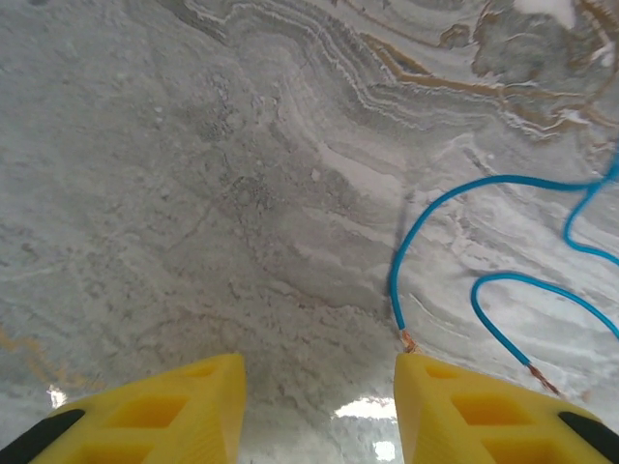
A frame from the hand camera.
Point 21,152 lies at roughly 8.3 centimeters from the camera.
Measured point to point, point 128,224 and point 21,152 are 2.7 centimeters apart.
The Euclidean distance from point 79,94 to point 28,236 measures 3.4 centimeters.
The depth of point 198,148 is 9.2 centimeters.
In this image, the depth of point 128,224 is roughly 8.9 centimeters.
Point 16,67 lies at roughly 8.2 centimeters from the camera.
